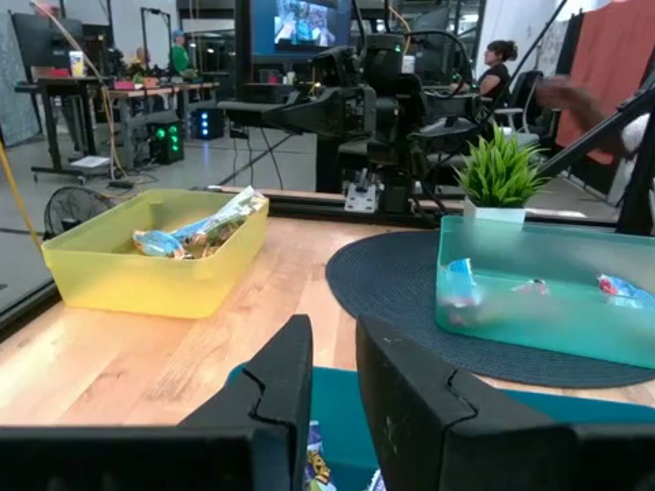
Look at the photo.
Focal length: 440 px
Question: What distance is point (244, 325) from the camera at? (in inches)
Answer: approx. 17.3in

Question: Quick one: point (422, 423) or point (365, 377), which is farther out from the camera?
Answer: point (365, 377)

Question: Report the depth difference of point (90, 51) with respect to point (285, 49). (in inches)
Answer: approx. 111.4in

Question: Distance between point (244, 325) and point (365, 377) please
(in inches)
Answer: approx. 14.1in

